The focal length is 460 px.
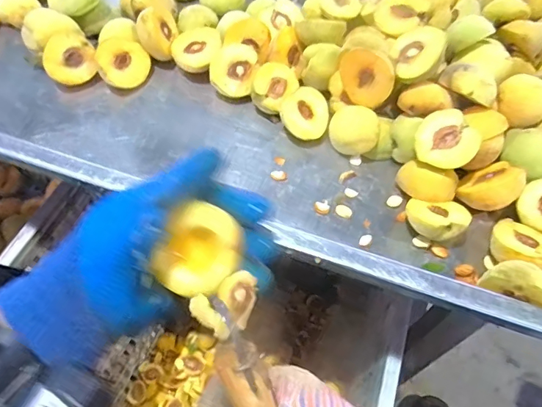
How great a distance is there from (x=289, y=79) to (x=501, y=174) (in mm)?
251

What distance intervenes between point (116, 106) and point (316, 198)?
26.3cm

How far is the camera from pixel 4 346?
0.239 meters

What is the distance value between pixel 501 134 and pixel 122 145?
0.403 meters

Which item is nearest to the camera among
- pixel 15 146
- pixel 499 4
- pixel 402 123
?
pixel 15 146

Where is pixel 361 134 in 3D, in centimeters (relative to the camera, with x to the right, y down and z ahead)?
(10.1, -7.6, 50.8)

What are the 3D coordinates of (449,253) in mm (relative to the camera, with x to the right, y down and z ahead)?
(175, 49, 448)

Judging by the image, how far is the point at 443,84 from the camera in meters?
0.485

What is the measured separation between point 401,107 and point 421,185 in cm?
9.2

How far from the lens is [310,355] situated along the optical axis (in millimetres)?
721

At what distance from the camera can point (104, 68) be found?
0.527 m

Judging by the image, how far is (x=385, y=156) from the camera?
50.4 centimetres

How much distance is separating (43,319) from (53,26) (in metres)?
0.431

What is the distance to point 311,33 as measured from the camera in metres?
0.543

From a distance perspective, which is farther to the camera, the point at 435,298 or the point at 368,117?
the point at 368,117

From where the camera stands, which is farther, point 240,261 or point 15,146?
point 15,146

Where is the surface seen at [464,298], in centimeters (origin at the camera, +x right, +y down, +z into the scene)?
(15.5, 7.6, 36.7)

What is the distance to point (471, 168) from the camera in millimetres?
488

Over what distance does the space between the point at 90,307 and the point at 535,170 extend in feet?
1.385

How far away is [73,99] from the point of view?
0.549 m

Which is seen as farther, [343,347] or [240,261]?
[343,347]

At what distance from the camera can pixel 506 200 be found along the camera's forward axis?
1.483ft

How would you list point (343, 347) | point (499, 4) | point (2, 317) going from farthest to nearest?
point (343, 347)
point (499, 4)
point (2, 317)
